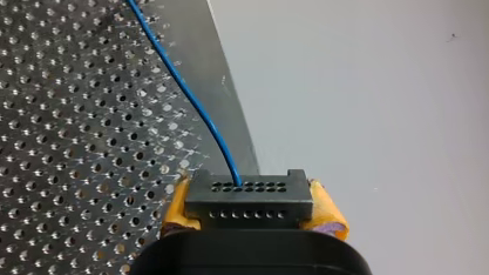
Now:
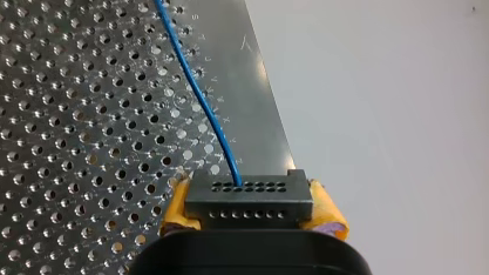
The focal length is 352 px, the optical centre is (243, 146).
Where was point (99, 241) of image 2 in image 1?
[81, 249]
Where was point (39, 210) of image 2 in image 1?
[26, 221]
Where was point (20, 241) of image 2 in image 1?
[8, 249]
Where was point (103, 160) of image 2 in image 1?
[86, 174]
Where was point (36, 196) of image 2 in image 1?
[24, 208]
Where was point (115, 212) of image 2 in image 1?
[96, 222]
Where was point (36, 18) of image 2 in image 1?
[27, 44]
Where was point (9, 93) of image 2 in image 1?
[1, 113]
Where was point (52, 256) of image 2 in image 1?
[37, 264]
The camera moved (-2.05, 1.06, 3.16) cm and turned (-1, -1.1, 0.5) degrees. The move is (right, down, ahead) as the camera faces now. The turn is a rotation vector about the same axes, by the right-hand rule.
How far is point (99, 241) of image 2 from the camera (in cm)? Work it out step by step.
In image 1: (81, 249)
Lens distortion: small
Without the rotation = (81, 249) rotated by (1, 1.1, -0.5) degrees = (91, 243)
Parallax in x = 91 - 99 = -8 px, too small to triangulate
Depth ≈ 30.3 cm
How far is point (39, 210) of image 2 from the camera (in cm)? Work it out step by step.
In image 1: (26, 221)
Lens distortion: small
Without the rotation = (26, 221) rotated by (1, 1.1, -0.5) degrees = (37, 216)
Parallax in y = 216 - 210 = 6 px, too small to triangulate
Depth ≈ 29.9 cm
